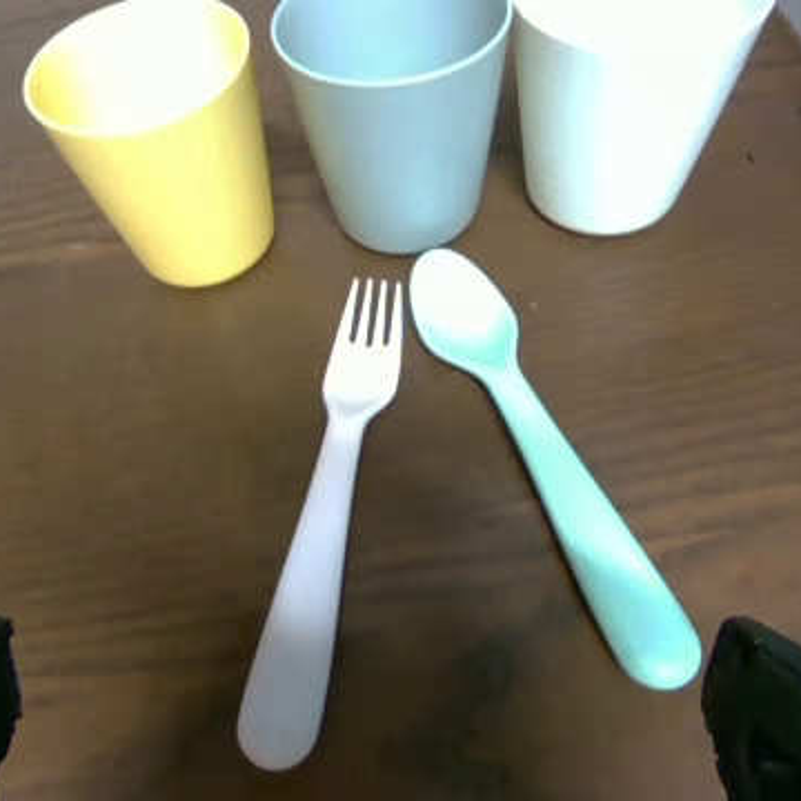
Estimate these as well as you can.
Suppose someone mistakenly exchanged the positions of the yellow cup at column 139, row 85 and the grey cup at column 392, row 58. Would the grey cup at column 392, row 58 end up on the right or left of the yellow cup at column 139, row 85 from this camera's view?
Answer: left
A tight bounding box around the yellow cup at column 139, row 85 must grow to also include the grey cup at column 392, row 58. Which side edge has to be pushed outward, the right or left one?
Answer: right
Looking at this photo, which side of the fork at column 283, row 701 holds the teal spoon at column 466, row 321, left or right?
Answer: right
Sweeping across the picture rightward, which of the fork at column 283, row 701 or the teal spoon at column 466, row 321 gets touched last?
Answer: the teal spoon
